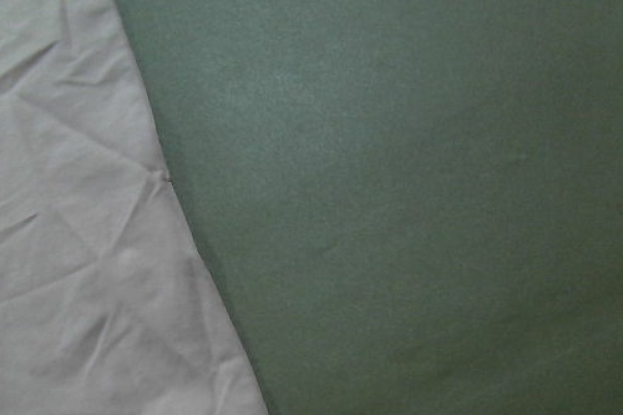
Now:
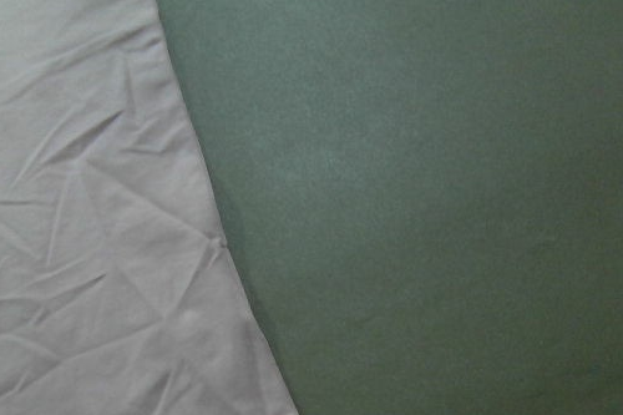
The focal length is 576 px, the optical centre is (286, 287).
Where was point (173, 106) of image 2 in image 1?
[112, 34]
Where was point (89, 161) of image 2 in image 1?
[20, 95]
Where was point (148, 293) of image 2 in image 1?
[86, 230]
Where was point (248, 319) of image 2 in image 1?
[192, 255]
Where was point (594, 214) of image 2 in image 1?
[568, 129]
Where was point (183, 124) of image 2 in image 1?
[123, 52]
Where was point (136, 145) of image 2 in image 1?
[72, 76]
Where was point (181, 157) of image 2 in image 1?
[120, 88]
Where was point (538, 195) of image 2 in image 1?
[508, 111]
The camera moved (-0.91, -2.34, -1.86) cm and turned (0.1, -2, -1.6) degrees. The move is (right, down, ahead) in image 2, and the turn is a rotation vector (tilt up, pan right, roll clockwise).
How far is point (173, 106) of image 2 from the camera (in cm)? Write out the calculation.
In image 1: (112, 34)
Lens distortion: small
Without the rotation = (112, 34) rotated by (-0.1, 2, 1.6) degrees = (141, 33)
Disparity in y = 33 - 106 = -73 px
Pixels from centre = 33 - 287 = -254 px
Depth = (focal length * move down - pixels from centre * move ahead) / disparity = (576 * (-2.34) - (-254) * (-1.86)) / (-73) = (-1347.84 - 472.44) / (-73) = -1820.28 / (-73) = 24.9 cm
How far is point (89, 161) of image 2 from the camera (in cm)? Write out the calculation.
In image 1: (20, 95)
Lens distortion: small
Without the rotation = (20, 95) rotated by (-0.1, 2, 1.6) degrees = (49, 92)
Disparity in y = 92 - 161 = -69 px
Pixels from centre = 92 - 287 = -195 px
Depth = (focal length * move down - pixels from centre * move ahead) / disparity = (576 * (-2.34) - (-195) * (-1.86)) / (-69) = (-1347.84 - 362.7) / (-69) = -1710.54 / (-69) = 24.8 cm
